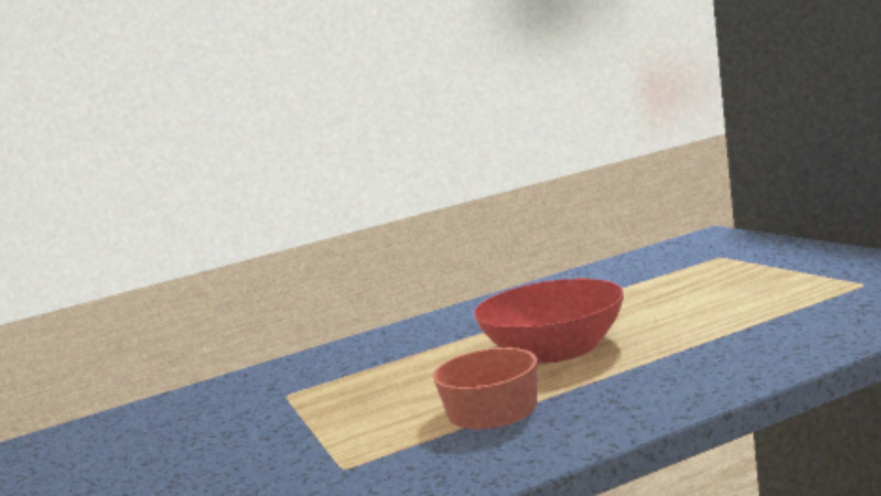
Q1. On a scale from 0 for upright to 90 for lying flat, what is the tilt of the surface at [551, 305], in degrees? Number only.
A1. 34

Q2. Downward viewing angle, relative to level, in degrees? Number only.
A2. 12

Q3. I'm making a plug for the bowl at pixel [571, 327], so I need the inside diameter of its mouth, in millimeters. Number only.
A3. 165

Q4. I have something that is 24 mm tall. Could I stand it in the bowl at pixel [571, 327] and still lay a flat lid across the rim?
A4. Yes

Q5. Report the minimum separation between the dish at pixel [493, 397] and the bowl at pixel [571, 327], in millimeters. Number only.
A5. 31

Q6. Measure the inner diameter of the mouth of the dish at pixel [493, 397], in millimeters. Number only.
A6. 96

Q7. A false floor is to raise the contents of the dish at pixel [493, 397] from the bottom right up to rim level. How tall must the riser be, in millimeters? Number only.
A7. 42

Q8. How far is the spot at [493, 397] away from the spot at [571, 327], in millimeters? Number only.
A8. 145

